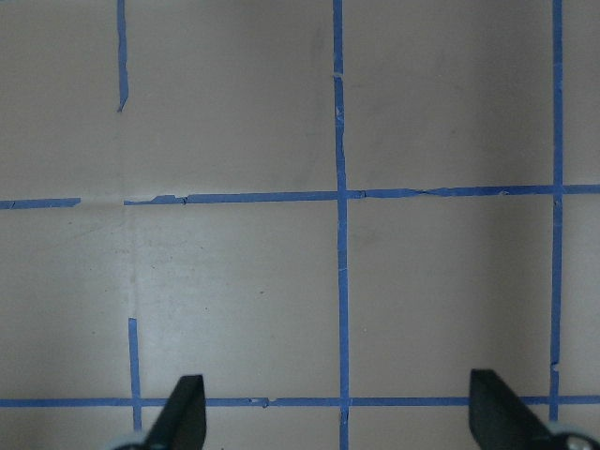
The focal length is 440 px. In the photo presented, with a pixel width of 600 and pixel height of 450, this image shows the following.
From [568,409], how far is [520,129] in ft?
1.061

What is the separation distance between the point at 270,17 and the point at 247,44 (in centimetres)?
3.9

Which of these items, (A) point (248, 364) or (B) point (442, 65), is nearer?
(B) point (442, 65)

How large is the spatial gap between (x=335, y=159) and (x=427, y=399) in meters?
0.296

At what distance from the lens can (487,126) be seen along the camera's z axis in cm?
47.9

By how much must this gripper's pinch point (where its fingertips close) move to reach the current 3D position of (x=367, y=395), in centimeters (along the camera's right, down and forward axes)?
(6.4, 14.0, 34.7)

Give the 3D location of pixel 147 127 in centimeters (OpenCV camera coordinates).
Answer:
(-17.6, -11.1, 49.7)

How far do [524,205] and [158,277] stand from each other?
0.423m

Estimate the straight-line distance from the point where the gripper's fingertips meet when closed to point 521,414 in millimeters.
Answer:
65

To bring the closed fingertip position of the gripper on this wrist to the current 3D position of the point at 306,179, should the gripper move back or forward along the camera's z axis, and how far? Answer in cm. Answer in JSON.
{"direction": "forward", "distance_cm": 33.2}

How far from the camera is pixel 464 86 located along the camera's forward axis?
0.477 meters

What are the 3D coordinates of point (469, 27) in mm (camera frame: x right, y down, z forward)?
(182, -214, 472)

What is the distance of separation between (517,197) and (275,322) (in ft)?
1.009

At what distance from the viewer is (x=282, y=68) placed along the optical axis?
48.5cm

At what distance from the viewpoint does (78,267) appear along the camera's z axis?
0.512 metres

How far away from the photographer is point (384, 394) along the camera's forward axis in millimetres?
506

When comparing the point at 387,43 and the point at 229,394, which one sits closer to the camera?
the point at 387,43

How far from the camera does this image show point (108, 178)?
50.3 cm

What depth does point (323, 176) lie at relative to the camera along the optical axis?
19.35 inches

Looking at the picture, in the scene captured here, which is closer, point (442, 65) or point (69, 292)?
point (442, 65)

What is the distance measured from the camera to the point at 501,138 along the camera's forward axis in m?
0.479

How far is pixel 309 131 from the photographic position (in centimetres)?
48.9

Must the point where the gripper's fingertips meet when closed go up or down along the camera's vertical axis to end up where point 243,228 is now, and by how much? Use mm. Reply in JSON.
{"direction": "up", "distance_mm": 54}

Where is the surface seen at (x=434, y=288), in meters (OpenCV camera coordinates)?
(0.150, 0.072, 0.495)

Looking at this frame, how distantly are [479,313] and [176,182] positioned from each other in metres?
0.376
